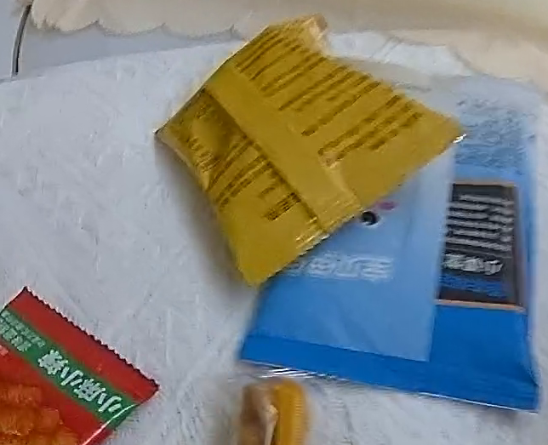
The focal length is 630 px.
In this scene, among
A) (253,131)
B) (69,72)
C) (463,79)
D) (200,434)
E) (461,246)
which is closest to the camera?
(200,434)

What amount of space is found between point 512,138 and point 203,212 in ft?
0.400

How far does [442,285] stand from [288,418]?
6.4cm

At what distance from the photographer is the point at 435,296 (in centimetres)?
19.2

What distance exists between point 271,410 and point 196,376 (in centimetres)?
3.1

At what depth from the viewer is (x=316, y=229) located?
8.01 inches

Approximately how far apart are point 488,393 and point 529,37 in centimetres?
19.2

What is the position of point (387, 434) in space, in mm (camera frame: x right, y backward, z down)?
(34, -177, 61)

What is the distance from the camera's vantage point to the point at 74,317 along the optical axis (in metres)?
0.211

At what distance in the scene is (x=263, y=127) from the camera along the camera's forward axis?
22.1cm

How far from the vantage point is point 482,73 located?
27.8cm

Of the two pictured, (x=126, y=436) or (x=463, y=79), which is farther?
(x=463, y=79)

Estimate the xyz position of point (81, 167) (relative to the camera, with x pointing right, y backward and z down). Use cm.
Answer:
(-8.1, -26.1, -2.5)

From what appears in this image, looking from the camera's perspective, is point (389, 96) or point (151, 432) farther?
point (389, 96)

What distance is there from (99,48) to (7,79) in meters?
0.055

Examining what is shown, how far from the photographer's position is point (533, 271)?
0.212 meters

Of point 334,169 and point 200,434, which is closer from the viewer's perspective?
point 200,434

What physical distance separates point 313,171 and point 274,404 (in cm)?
7.7

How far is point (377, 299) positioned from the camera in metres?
0.195

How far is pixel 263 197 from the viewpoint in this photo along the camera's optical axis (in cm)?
21.1

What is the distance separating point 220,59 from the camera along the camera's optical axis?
0.301 meters

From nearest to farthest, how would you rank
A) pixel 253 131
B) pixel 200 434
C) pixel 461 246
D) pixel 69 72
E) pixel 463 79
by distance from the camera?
pixel 200 434 → pixel 461 246 → pixel 253 131 → pixel 463 79 → pixel 69 72

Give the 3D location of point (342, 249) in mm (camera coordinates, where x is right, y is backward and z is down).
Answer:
(22, -207, 9)
